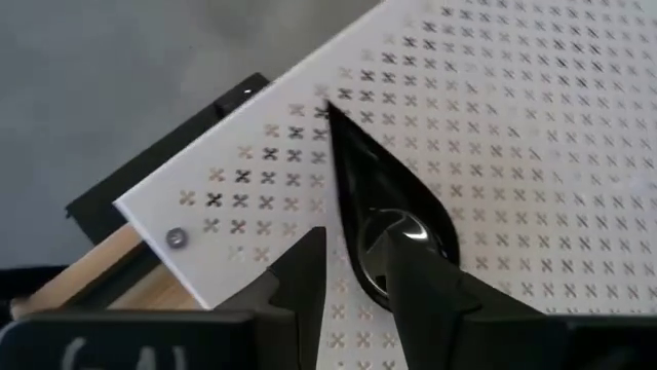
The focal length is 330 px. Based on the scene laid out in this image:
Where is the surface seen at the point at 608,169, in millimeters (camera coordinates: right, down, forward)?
(133, -9, 158)

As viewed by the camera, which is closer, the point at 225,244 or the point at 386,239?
the point at 386,239

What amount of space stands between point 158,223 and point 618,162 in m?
0.210

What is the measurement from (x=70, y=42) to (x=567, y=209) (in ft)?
4.346

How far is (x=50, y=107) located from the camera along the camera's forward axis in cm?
94.7

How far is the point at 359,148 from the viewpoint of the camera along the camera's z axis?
5.51 inches

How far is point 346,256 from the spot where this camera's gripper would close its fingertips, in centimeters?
2.6

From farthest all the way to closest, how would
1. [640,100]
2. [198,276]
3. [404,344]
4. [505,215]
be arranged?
[640,100], [505,215], [198,276], [404,344]

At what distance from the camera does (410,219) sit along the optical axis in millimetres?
136

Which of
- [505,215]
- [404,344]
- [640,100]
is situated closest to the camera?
[404,344]

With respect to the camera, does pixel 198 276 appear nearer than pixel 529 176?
Yes

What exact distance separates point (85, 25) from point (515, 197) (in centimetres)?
132.7

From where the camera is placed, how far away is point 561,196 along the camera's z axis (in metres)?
0.152

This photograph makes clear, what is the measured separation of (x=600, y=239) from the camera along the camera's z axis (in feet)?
0.493

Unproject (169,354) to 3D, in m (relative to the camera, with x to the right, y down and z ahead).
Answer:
(-0.017, 0.018, 0.035)

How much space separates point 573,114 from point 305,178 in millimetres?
135

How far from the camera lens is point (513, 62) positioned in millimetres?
163

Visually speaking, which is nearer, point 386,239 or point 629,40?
point 386,239

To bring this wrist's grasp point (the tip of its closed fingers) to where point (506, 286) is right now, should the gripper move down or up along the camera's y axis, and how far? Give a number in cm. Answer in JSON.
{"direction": "down", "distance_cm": 2.2}

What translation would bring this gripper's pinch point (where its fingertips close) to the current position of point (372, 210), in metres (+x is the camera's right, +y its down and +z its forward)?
(0.007, -0.010, 0.026)

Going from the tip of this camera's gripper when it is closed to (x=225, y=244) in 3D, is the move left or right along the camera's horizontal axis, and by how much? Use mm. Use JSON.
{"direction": "left", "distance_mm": 51}

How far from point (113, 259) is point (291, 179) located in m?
0.202

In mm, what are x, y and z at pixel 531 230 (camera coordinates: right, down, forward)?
(89, 19, 147)

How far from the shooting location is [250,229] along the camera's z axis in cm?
13.1

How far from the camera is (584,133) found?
16.0 centimetres

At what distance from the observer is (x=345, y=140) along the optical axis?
0.141 metres

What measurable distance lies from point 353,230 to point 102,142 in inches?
41.08
